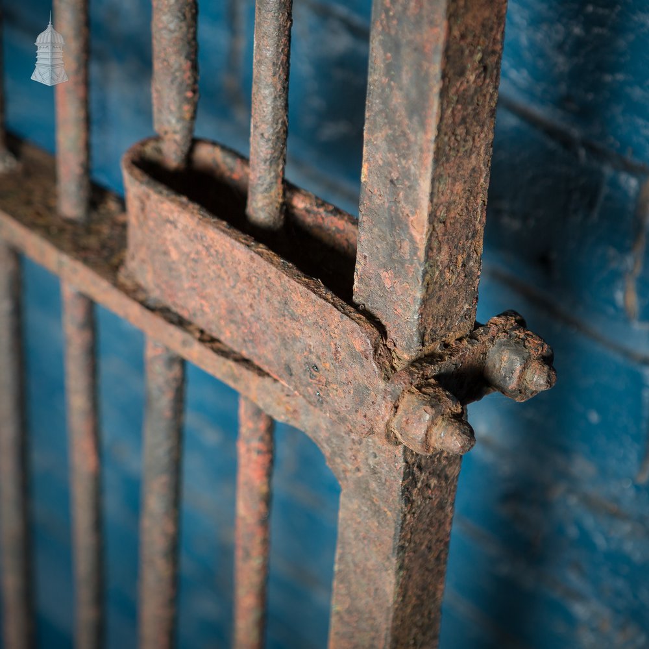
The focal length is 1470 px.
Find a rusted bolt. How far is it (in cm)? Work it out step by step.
Position in the image: (432, 422)
Edges: (398, 404), (474, 444)
Size in pixels = √((474 − 398)² + (444 − 404)²) = 86 px
Real size ≈ 3.2 cm
Distance = focal length × real size / size in pixels = 1470 × 3.2 / 86 = 54.7 cm
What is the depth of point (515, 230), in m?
0.765
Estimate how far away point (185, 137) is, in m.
0.654
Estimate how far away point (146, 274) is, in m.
0.667
